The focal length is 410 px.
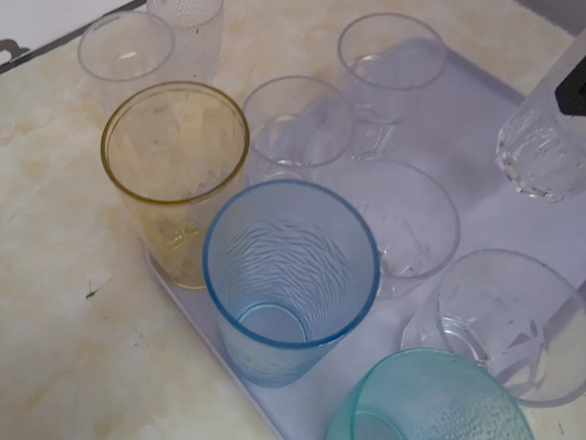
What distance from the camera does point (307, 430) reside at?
0.284 m

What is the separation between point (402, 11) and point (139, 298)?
43.4cm

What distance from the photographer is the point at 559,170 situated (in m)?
0.297

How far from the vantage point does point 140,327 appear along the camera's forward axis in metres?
0.305

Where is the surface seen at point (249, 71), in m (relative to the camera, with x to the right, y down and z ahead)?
(-0.053, -0.151, 0.458)

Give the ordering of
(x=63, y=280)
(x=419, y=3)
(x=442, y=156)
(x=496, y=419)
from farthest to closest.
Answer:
(x=419, y=3) > (x=442, y=156) > (x=63, y=280) > (x=496, y=419)

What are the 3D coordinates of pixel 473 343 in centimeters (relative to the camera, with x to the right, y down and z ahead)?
(12.8, 8.6, 32.5)

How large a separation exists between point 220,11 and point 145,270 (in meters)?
0.232

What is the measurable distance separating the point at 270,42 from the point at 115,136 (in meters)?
0.305

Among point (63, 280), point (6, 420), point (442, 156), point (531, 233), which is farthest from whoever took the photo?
point (442, 156)

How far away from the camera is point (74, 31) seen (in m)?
0.499

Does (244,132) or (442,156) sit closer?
(244,132)

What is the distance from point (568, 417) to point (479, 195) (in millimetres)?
175

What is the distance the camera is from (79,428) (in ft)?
0.862

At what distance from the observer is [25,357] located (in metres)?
0.280

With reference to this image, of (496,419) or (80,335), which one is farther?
(80,335)

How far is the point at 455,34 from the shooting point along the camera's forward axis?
515 millimetres

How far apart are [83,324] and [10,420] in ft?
0.268

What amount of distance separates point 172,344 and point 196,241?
10.4cm

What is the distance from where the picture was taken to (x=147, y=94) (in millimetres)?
237

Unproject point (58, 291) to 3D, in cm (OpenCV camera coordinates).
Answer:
(-19.9, 5.6, 31.0)

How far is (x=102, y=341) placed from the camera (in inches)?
11.63
